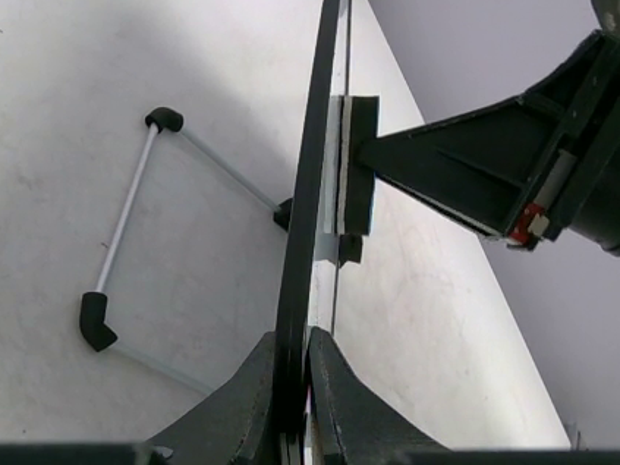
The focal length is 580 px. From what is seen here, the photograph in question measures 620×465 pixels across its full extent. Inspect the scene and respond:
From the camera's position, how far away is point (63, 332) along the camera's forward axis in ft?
0.777

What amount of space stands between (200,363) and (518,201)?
175 mm

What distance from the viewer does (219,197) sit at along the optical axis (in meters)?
0.361

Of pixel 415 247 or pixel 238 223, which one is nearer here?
pixel 238 223

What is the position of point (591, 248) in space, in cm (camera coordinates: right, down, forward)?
(37.4, 2.2, 76.6)

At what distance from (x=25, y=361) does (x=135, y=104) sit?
0.168m

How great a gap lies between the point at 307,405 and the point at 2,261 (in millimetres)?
166

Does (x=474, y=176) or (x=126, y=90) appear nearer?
(x=474, y=176)

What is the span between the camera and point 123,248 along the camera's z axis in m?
0.282

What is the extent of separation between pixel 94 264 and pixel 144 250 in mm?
33

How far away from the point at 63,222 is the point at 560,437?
2.349 feet

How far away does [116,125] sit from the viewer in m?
0.314

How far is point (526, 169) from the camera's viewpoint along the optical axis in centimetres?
27.7

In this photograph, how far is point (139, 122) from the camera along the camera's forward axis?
33.1 cm

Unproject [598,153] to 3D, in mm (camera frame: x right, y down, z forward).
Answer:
(131, -36, 264)

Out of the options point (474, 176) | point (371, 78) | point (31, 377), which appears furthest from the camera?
point (371, 78)

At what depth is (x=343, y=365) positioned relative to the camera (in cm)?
11.4

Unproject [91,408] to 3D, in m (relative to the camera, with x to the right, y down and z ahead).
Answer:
(-0.091, 0.073, 0.232)

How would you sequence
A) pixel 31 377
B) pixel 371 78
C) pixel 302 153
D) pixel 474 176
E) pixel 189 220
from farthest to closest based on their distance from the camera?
pixel 371 78 > pixel 189 220 > pixel 474 176 > pixel 31 377 > pixel 302 153

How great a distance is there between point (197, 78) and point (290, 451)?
0.324 metres

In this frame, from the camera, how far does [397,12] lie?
0.825 metres

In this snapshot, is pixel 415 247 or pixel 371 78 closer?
pixel 415 247

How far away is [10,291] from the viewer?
22.7cm
